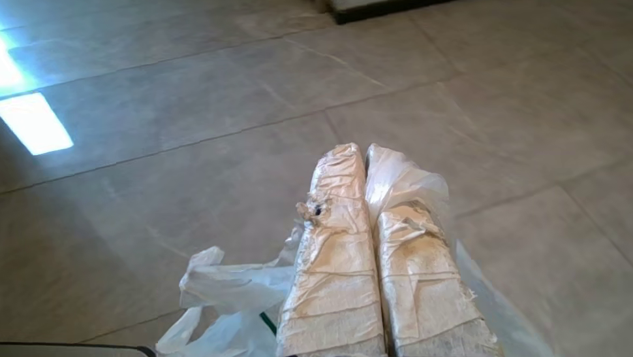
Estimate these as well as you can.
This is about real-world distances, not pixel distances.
Q: Kindly provide the distance between the spot at pixel column 468, row 150 and the spot at pixel column 156, row 4.
A: roughly 1168 millimeters
Q: Say the depth of the spot at pixel column 21, row 282.
A: Depth: 813 millimeters.
Q: checking depth order, the spot at pixel column 573, row 271 or the spot at pixel column 156, row 4 nearer the camera?
A: The spot at pixel column 573, row 271 sits closer.
Q: What's the distance to the spot at pixel column 468, row 150 from the camera position?
A: 1011 millimeters.
Q: The spot at pixel column 133, row 161 or the spot at pixel column 303, row 91: which one is farther away from the camera?
A: The spot at pixel column 303, row 91, it's more distant.
